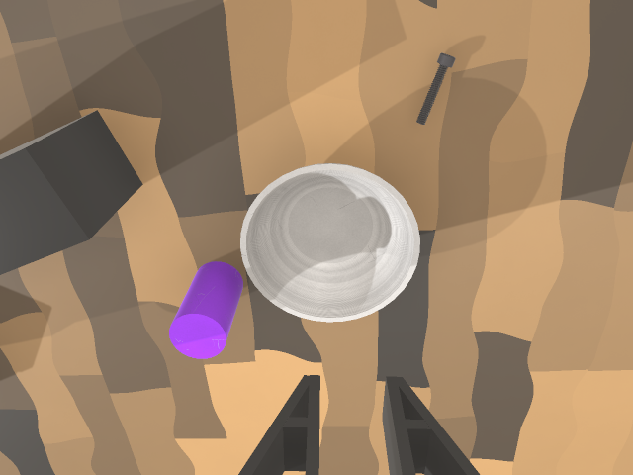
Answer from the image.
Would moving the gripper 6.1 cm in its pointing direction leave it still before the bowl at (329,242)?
Yes.
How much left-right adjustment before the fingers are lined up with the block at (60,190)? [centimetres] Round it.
12 cm left.
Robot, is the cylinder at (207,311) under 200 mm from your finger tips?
Yes.
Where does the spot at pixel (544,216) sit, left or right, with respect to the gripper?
Right.
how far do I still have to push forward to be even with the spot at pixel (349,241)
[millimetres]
Around 137 mm.
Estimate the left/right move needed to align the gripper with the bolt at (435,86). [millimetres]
45 mm right.
